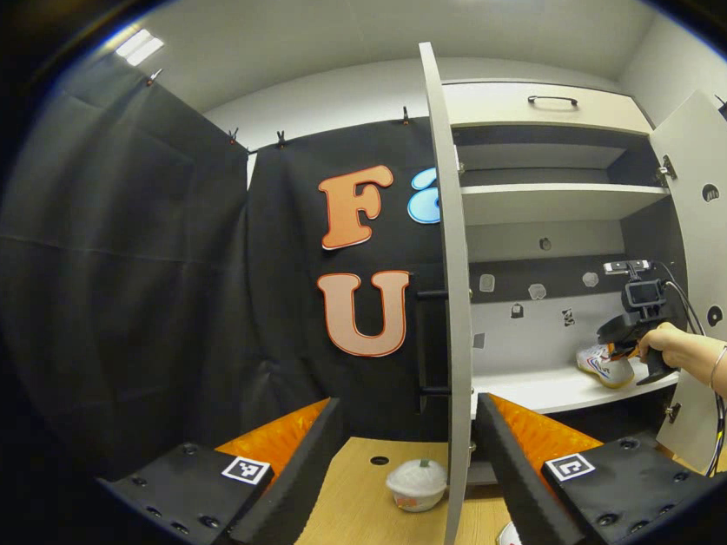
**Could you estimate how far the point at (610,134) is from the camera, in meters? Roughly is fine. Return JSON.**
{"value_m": 0.33}

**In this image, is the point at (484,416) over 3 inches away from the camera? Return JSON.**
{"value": true}

